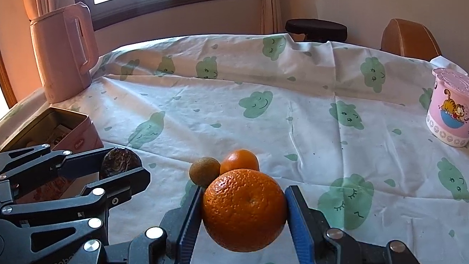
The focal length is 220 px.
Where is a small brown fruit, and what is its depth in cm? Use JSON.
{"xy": [205, 170], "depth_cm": 18.1}
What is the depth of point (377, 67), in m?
0.299
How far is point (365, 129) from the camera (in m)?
0.242
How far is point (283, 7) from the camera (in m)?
2.222
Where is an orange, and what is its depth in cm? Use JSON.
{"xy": [244, 211], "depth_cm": 9.8}
